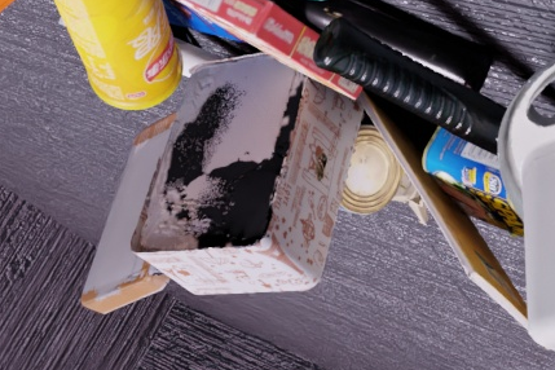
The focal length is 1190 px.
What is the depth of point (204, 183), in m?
0.90
